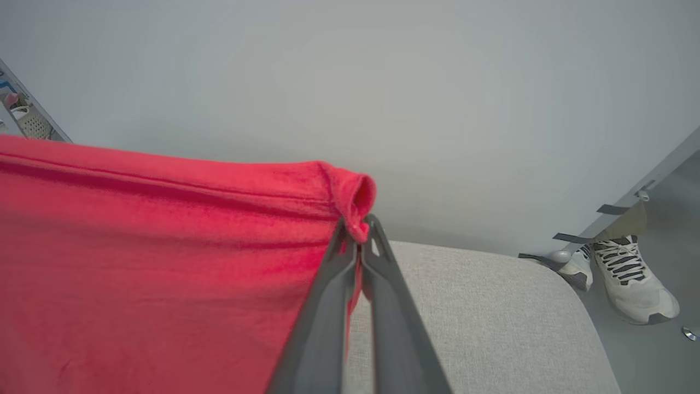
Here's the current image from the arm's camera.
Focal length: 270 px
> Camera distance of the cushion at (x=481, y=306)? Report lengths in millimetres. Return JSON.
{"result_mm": 341}
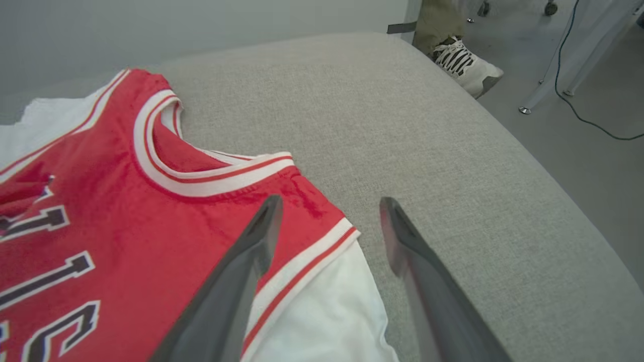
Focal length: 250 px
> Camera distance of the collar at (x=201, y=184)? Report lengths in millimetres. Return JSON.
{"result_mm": 183}
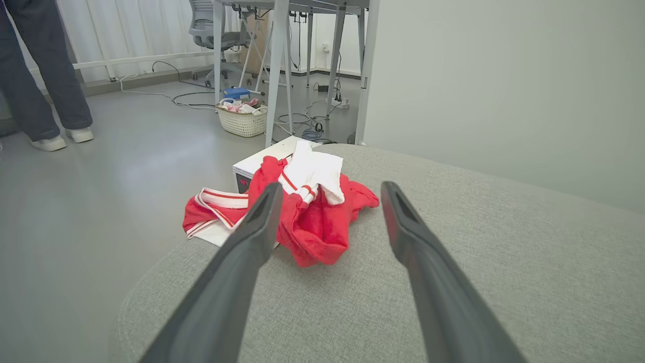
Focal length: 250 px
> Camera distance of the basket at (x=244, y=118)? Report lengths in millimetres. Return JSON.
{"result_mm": 1346}
